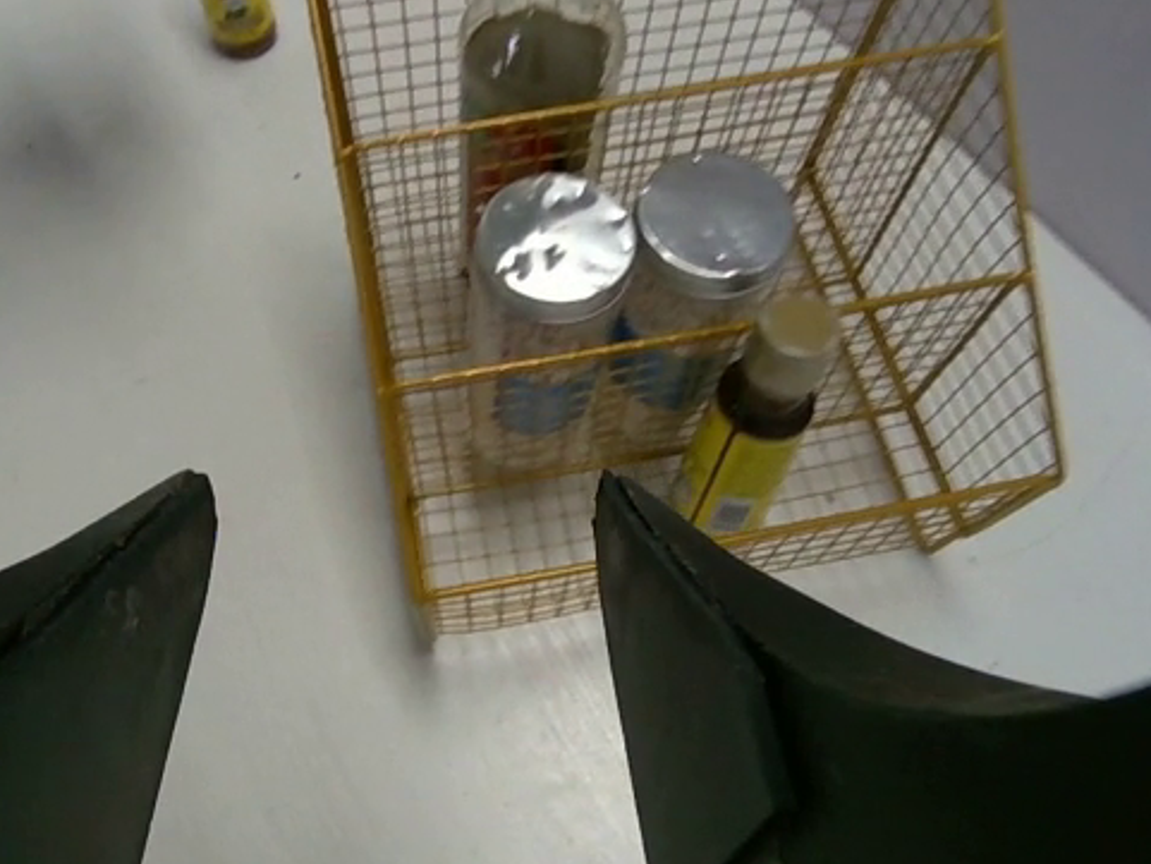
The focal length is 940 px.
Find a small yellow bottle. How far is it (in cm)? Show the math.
Position in the image: (754, 424)
Endpoints: (716, 393), (800, 434)
Size in pixels = sqrt((800 - 716)**2 + (434 - 393)**2) = 93 px
True size ~ 3.4 cm
Distance from the camera = focal length * true size / size in pixels = 940 * 3.4 / 93 = 34.4 cm
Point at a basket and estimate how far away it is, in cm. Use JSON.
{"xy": [812, 1], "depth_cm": 62.3}
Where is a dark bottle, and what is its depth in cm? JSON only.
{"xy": [541, 37], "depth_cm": 33.6}
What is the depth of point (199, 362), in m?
0.533
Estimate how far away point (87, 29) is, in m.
0.653
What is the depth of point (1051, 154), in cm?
52.0
